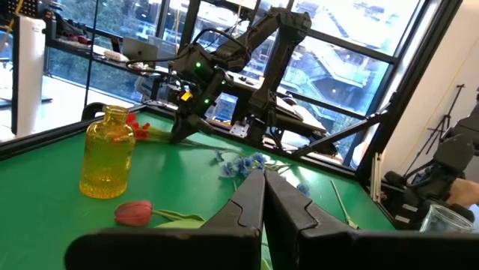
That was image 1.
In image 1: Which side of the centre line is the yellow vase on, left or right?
left
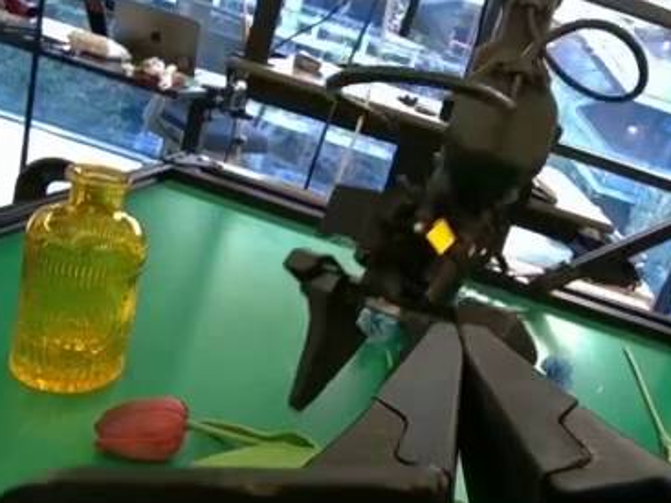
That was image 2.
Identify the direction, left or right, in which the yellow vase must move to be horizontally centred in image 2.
right
